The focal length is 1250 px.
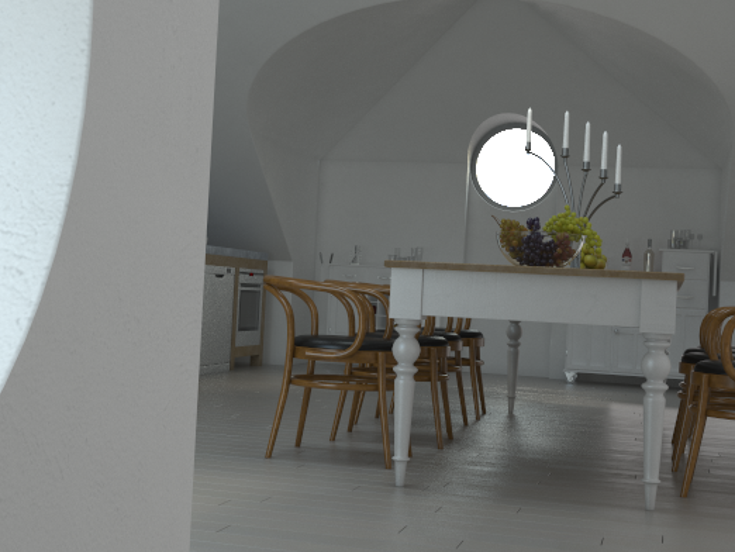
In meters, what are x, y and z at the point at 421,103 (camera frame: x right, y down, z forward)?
(0.47, -1.50, 10.85)

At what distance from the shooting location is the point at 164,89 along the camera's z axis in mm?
2050

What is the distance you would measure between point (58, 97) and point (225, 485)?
2.66 meters

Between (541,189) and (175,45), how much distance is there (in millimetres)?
44243

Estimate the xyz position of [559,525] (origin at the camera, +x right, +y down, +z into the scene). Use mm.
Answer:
(585, 762, 3857)

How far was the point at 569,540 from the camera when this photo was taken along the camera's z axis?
3.64 m

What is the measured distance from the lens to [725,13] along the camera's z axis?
7.92 m

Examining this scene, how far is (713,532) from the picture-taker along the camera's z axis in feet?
12.8

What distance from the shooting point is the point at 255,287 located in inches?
406

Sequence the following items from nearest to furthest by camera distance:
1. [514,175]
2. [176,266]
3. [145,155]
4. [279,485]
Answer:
[145,155] → [176,266] → [279,485] → [514,175]

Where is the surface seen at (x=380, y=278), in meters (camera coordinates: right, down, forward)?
(0.11, 0.02, 10.75)

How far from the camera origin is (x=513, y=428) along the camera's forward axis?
663cm

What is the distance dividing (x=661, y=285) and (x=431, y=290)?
2.55 feet

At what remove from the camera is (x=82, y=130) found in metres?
1.77

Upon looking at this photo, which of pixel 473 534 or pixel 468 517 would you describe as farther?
pixel 468 517

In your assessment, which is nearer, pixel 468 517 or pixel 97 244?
pixel 97 244

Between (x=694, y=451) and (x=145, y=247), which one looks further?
(x=694, y=451)

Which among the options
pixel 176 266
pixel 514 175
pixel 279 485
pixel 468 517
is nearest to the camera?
pixel 176 266

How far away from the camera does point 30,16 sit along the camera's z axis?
1.81m

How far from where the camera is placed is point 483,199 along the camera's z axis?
37.4 feet

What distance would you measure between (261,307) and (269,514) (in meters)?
6.85

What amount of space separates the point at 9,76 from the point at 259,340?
28.9 ft

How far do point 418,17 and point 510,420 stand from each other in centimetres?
364
